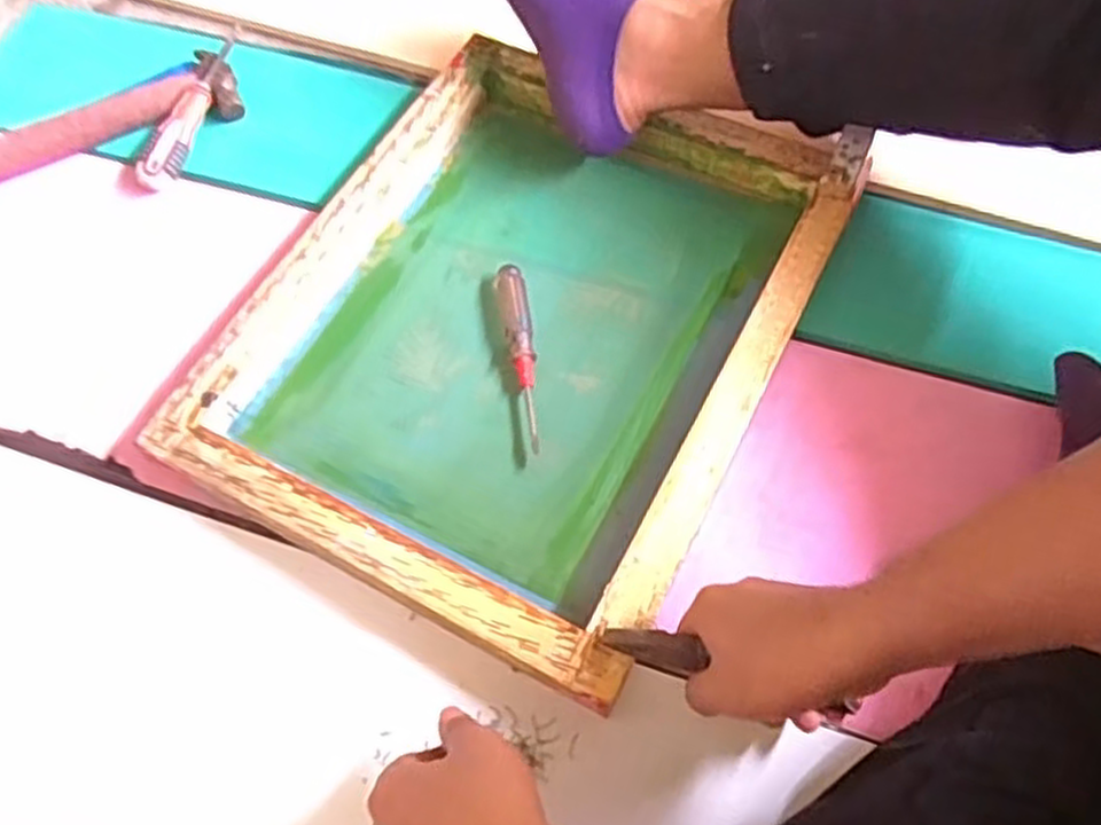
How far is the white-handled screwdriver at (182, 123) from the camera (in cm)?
79.9
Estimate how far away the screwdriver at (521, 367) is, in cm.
67.7
